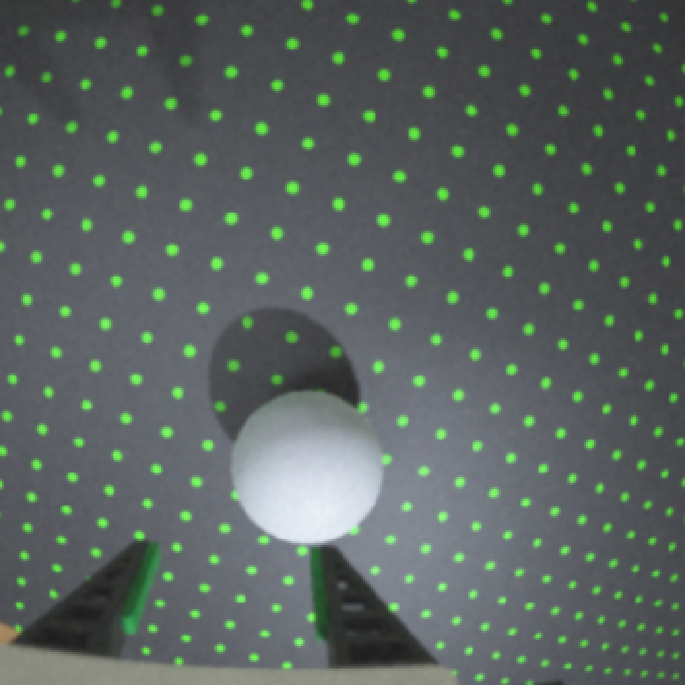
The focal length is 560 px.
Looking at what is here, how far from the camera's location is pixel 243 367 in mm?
260

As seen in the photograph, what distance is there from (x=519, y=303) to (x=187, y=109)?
181 millimetres

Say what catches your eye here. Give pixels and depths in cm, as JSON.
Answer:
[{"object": "ball", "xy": [307, 466], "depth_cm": 20.5}]

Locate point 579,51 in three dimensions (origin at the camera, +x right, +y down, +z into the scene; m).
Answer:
(0.123, -0.149, 0.240)

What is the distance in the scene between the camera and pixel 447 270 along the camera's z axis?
0.259 meters

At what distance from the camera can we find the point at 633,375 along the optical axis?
0.280 m

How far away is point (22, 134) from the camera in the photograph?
224mm

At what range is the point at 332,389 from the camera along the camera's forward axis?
266 millimetres

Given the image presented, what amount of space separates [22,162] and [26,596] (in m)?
0.256

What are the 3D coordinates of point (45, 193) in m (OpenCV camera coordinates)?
(-0.138, -0.075, 0.232)

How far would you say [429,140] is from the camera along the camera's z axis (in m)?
0.245

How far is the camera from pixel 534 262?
0.858 ft

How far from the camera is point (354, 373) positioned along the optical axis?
26.5cm

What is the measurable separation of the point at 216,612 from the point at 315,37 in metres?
0.309

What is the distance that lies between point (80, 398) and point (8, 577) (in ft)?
0.449
